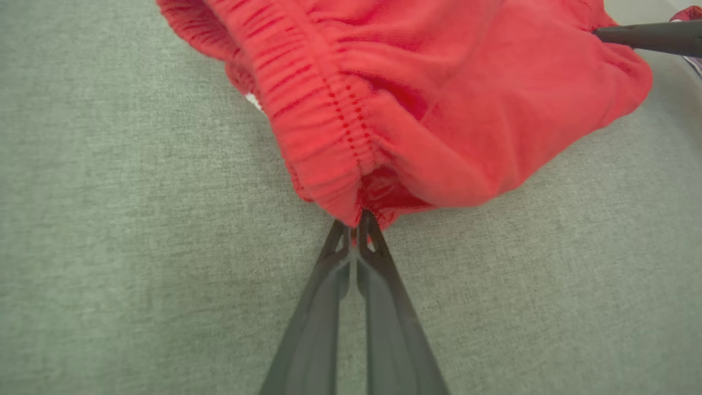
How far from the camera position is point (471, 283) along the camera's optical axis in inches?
4.14

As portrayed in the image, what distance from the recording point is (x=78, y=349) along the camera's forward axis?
7.4 centimetres

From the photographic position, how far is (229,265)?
89 mm

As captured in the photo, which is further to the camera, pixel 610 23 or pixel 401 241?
pixel 610 23

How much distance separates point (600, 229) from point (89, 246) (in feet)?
0.708

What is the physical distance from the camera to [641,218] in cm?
14.0

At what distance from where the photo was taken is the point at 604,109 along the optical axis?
0.146m

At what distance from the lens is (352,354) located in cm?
8.9

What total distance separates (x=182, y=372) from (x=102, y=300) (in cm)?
3.3

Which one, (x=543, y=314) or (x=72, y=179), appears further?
(x=543, y=314)

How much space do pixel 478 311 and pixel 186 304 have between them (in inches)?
4.12

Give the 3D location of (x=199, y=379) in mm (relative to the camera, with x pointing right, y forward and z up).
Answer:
(-45, 78, -58)

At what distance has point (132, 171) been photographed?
0.300ft

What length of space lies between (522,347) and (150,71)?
18.8 centimetres

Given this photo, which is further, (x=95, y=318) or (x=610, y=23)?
(x=610, y=23)

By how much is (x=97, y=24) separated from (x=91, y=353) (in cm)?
13.3

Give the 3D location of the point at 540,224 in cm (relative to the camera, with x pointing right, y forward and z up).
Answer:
(8.8, 12.1, -1.6)

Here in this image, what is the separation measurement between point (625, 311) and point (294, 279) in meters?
0.158

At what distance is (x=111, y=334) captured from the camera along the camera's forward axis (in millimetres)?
77

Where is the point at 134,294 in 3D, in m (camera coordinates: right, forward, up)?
(-0.067, 0.081, -0.033)

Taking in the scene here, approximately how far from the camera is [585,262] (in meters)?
0.122

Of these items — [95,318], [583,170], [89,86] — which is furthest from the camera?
[583,170]

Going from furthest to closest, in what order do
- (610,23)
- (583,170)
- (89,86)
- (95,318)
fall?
(610,23) → (583,170) → (89,86) → (95,318)
